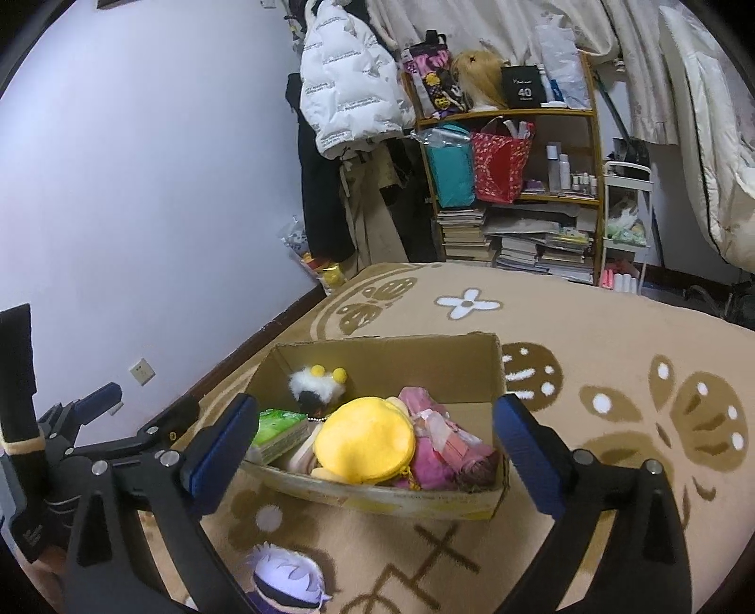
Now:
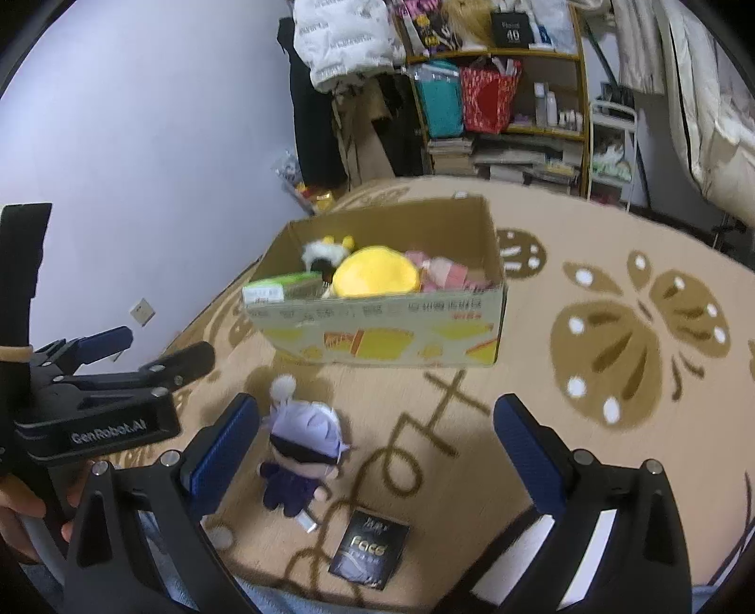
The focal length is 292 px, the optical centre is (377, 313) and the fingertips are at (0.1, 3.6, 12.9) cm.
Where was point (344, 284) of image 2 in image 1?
[327, 449]
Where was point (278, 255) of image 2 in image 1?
[262, 384]
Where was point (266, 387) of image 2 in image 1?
[252, 513]
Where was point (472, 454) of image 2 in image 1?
[455, 607]
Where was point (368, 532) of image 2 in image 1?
out of view
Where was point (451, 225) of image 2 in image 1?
[456, 363]
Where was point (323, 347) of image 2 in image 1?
[308, 495]
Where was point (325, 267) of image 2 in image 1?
[313, 400]
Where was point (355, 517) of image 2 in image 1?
out of view
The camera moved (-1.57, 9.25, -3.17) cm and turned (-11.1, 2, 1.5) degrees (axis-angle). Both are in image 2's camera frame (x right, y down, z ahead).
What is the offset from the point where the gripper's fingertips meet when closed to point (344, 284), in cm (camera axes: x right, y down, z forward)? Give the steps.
Match in image 1: (327, 449)
Lens distortion: too large to triangulate
Depth by eye: about 25.2 cm
Right of the camera = (x - centre x) * depth / focal length = (344 - 377) * 25.2 / 292 = -2.8 cm
Down from the camera = (y - centre y) * depth / focal length = (284 - 313) * 25.2 / 292 = -2.5 cm
Offset = (right, down, depth) - fingertips = (-2.8, -2.5, 25.2) - (0.1, 3.6, 12.9) = (-2.9, -6.1, 12.3) cm
Would the fingertips close on that exact spot? no
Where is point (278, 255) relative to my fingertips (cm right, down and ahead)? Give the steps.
Match in image 1: (262, 384)
Lens distortion: too large to triangulate
Depth by eye: about 32.9 cm
Right of the camera: about -11.8 cm
Down from the camera: about -7.0 cm
Offset = (right, down, depth) - fingertips = (-11.8, -7.0, 32.9) - (0.1, 3.6, 12.9) = (-11.9, -10.6, 20.0) cm
Would the fingertips close on that exact spot? no
